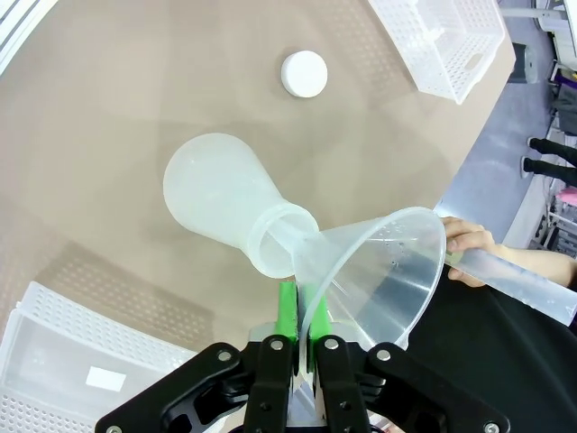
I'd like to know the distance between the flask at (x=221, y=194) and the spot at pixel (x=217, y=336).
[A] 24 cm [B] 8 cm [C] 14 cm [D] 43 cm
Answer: A
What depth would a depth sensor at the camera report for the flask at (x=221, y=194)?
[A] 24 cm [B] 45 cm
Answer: A
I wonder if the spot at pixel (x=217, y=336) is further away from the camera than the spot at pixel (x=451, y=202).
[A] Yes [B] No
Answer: B
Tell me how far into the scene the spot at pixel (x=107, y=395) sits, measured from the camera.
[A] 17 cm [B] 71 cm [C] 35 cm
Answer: C
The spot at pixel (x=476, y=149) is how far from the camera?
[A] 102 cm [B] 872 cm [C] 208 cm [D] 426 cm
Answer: C
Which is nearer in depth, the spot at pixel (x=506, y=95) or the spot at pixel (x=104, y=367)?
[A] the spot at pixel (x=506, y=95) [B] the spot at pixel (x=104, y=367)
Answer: B
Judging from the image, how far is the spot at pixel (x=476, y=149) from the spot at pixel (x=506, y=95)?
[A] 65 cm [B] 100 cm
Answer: A
